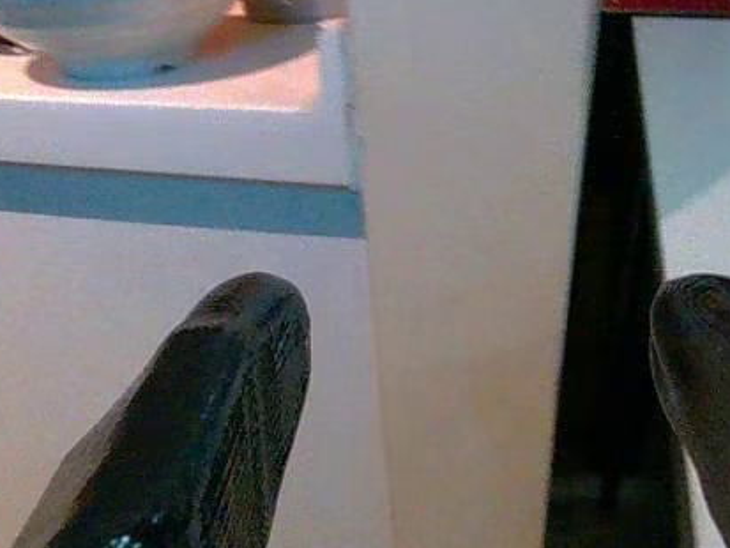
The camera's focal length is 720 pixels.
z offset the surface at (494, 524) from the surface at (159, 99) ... 11.2 cm
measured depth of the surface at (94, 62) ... 35.8 cm
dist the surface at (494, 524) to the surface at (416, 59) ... 30.7 cm
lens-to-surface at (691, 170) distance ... 39.5 cm
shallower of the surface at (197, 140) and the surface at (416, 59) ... the surface at (416, 59)
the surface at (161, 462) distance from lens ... 6.3 cm
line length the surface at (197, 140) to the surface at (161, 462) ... 30.0 cm
